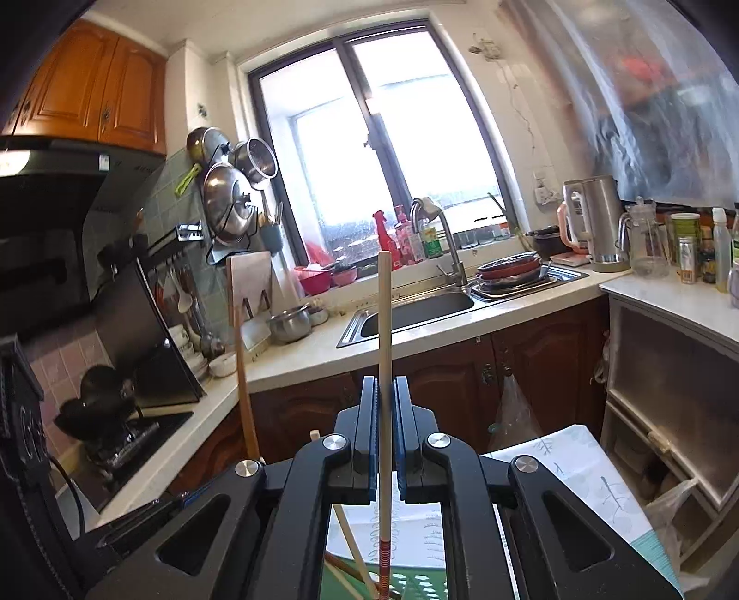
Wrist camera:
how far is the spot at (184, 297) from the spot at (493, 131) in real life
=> 58.2 inches
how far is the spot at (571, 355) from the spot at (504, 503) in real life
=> 32.0 inches
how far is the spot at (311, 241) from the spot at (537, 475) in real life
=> 55.7 inches
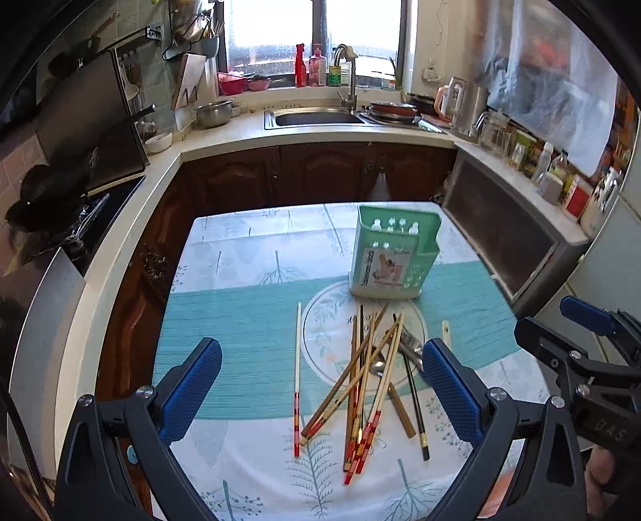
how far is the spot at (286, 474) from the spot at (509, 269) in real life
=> 35.2 inches
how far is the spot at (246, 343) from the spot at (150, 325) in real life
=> 11.4 inches
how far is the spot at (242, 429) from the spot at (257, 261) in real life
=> 12.1 inches
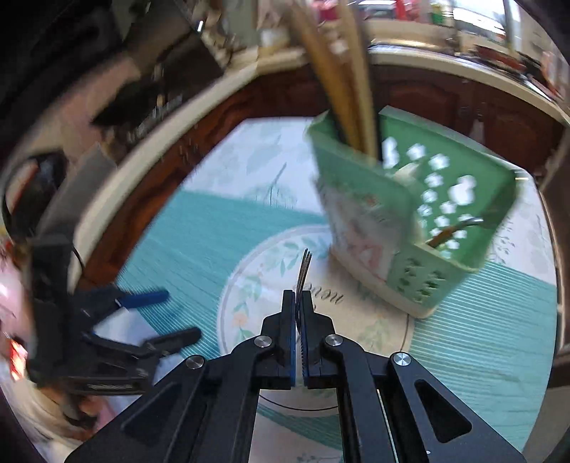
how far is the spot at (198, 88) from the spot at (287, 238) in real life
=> 28.8 inches
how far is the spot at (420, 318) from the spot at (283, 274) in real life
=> 5.3 inches
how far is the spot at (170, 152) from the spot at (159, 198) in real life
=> 4.4 inches
